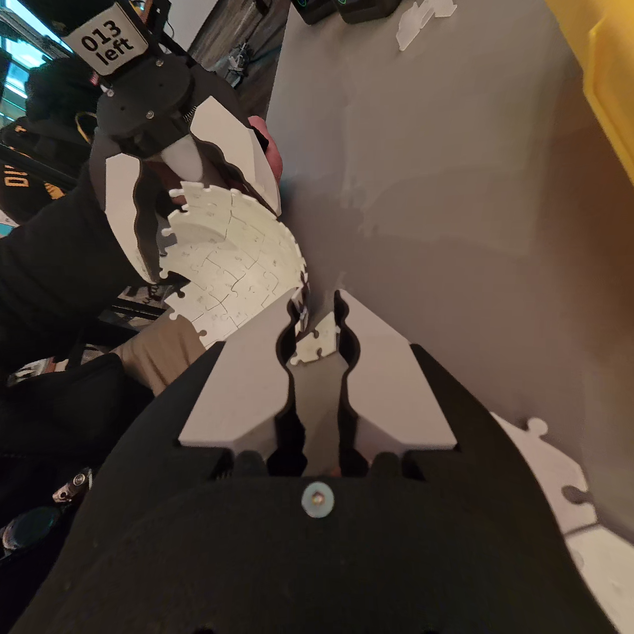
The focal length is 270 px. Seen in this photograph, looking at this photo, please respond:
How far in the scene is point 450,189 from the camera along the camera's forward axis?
0.482 ft

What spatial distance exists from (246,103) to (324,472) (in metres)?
2.910

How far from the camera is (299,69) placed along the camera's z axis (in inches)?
12.69

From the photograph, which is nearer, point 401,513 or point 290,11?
point 401,513

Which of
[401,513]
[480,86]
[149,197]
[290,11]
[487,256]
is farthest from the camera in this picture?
[290,11]

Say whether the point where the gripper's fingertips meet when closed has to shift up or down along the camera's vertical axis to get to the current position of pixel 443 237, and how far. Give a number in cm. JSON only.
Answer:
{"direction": "up", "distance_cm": 2.8}

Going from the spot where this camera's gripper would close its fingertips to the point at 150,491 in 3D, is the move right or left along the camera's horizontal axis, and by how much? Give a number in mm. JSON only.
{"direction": "left", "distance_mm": 34}

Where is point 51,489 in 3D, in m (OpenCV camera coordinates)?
(-0.213, 0.139, 0.214)

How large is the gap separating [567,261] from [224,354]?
137mm

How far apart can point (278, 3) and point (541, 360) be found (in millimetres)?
3603

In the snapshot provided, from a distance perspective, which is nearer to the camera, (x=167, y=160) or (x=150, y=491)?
(x=150, y=491)

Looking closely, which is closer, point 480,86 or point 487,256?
point 487,256

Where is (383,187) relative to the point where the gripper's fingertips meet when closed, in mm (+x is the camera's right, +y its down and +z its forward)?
(44, -72, 25)

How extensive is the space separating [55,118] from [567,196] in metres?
1.523

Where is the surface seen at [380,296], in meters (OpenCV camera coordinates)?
(0.038, -0.012, 0.159)

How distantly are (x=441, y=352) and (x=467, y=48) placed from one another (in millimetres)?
188

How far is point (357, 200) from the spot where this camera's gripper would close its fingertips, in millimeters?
83

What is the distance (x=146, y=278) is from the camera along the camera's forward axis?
0.164 meters

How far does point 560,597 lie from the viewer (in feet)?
0.129

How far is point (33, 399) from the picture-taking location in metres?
0.255

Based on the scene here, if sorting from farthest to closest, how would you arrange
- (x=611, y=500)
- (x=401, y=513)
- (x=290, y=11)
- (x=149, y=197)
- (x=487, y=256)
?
1. (x=290, y=11)
2. (x=149, y=197)
3. (x=487, y=256)
4. (x=611, y=500)
5. (x=401, y=513)

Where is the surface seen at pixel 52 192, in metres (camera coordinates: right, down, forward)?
(-1.130, -0.533, 1.135)

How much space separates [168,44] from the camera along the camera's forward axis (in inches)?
78.46

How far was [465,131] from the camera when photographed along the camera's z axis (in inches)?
5.88

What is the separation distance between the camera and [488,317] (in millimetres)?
120

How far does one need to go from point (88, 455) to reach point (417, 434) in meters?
0.307

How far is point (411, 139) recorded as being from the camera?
173mm
